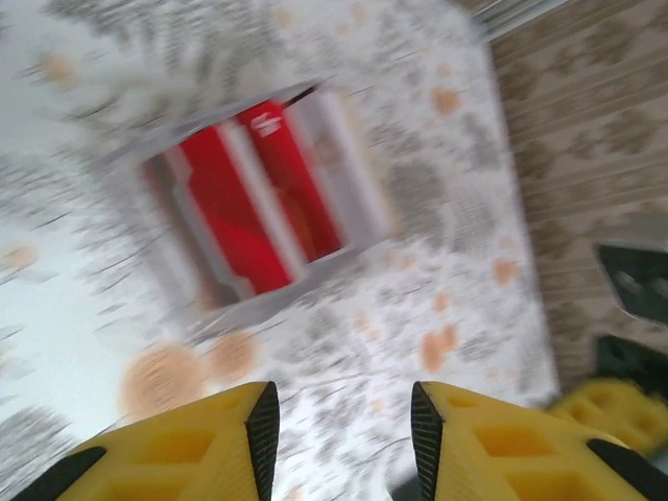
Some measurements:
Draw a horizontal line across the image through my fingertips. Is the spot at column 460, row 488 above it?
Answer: No.
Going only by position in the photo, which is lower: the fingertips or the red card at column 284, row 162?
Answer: The fingertips are lower in the photo.
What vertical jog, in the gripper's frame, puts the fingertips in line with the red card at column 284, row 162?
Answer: Move the gripper 2.1 centimetres up.
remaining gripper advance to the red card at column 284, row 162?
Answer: 14.1 centimetres more.
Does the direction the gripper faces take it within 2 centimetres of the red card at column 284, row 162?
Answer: No.
